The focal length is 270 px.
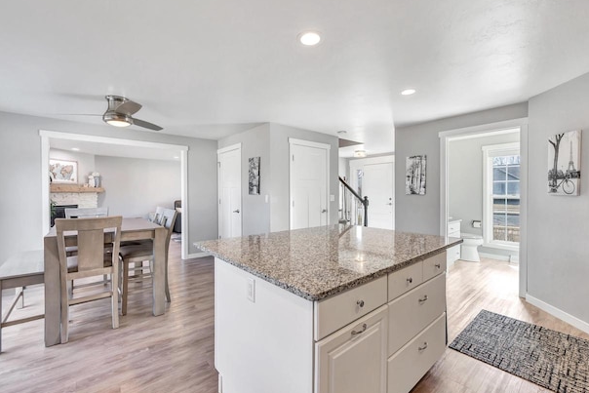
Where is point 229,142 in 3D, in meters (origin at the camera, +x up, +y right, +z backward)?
(0.99, -1.19, -4.88)

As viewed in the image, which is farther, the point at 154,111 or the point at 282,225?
the point at 282,225

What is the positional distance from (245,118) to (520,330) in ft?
12.4

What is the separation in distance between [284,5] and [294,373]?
1818mm

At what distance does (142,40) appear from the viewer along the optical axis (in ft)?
5.89

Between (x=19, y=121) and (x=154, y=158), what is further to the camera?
(x=154, y=158)

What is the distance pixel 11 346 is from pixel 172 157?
6.12 metres

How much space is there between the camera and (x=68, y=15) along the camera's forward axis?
1525 mm

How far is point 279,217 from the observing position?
4.09 meters

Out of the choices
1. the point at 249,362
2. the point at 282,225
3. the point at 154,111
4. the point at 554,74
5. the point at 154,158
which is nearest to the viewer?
the point at 249,362

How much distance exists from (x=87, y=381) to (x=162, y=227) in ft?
4.33

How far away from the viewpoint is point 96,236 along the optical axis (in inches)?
91.2

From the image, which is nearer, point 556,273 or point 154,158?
point 556,273

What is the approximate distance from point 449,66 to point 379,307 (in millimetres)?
2027

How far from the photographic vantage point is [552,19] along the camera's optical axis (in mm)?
1571

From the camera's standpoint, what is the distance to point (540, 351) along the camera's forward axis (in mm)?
2056

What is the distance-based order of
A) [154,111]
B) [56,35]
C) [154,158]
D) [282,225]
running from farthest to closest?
[154,158]
[282,225]
[154,111]
[56,35]

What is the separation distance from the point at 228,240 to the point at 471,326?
92.0 inches

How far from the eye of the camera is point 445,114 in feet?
11.6

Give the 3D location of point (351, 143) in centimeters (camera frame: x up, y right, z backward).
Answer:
(116, 125, -580)

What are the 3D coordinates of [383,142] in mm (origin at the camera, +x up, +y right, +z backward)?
(1148, 1907, -5648)

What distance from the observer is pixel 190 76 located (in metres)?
2.36

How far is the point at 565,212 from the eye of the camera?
2.57 meters
